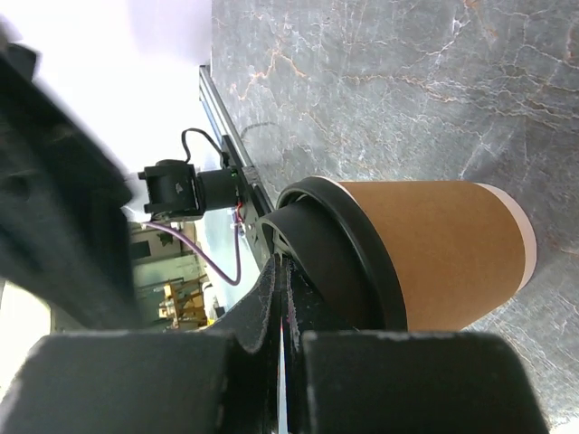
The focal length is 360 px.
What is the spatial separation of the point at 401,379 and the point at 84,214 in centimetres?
15.4

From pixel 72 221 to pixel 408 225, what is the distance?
0.128 meters

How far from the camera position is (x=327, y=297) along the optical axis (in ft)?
0.349

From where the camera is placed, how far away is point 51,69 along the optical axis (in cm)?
62.6

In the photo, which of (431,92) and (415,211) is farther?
(431,92)

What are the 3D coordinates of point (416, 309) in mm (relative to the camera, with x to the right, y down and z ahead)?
(41, 30, 113)

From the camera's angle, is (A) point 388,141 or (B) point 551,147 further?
(A) point 388,141

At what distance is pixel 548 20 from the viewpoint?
0.450 feet

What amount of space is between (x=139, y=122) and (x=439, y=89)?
2.360 ft

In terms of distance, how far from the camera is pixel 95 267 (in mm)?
143

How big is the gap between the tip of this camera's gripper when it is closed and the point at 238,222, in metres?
0.492

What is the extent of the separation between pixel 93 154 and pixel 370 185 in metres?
0.123

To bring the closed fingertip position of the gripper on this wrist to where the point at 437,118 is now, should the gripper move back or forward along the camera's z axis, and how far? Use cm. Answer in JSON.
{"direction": "forward", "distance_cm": 4.6}

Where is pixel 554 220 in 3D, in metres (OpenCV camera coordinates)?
(0.112, 0.001, 0.148)

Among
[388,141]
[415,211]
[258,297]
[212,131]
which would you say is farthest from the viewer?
[212,131]

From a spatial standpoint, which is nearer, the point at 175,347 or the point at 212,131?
the point at 175,347

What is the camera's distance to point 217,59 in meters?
0.599

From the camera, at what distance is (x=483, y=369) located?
0.032m

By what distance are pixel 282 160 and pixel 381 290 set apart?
31.5 cm

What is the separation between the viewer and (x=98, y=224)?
0.157 m

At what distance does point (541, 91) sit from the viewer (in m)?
0.144

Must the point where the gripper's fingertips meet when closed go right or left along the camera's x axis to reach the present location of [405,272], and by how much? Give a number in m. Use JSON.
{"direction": "right", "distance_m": 0.039}

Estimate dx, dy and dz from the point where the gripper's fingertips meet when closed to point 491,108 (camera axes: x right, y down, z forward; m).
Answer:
(0.098, -0.072, 0.016)

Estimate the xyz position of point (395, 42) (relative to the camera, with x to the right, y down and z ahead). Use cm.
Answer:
(6.6, -10.7, 21.3)

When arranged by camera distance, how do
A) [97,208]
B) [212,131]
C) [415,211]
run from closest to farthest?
[415,211], [97,208], [212,131]

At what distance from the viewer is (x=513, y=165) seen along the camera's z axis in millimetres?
160

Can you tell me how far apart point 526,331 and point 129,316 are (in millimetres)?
182
